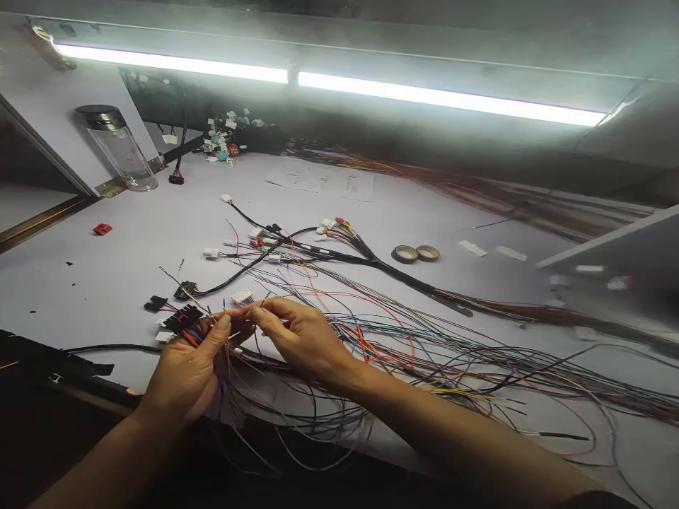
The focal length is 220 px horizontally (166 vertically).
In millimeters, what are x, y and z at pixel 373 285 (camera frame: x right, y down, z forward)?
(55, 72, 414)

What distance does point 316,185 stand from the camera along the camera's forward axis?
61.9cm

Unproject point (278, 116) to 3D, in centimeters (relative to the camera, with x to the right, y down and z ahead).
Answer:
(-21.9, -66.5, 77.1)

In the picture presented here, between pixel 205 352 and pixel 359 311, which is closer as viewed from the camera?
pixel 205 352

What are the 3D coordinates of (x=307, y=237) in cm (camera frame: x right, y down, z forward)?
(-6.8, -4.8, 46.6)

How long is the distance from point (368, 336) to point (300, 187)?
49.6 centimetres

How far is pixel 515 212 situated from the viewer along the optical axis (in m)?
0.705

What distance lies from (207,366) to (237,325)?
0.078 metres

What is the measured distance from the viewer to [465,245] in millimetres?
569

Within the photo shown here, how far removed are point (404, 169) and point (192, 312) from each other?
0.807 meters

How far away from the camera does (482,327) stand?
42.5 centimetres

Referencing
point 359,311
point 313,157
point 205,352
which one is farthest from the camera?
point 313,157

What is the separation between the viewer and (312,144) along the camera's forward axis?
78.6 centimetres

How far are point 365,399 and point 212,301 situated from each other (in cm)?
25.0

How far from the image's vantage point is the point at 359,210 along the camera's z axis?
0.562m

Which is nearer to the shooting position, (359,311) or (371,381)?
(371,381)

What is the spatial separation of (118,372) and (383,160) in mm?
939

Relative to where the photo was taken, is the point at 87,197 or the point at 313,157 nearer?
the point at 87,197

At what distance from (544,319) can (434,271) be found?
7.37 inches

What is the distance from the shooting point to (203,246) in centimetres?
38.2

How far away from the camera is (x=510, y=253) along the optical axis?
1.902 feet

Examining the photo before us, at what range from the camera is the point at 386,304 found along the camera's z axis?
0.397m

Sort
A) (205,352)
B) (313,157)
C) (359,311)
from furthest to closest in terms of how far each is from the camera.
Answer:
(313,157) → (359,311) → (205,352)
